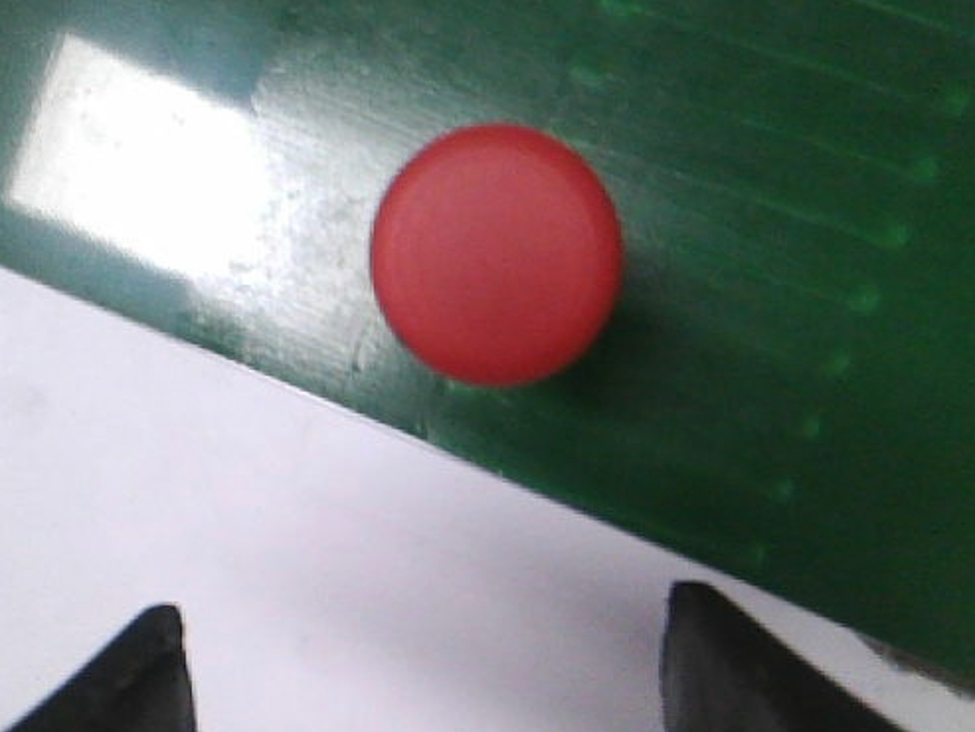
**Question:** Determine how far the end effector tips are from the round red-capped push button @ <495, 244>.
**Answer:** 5cm

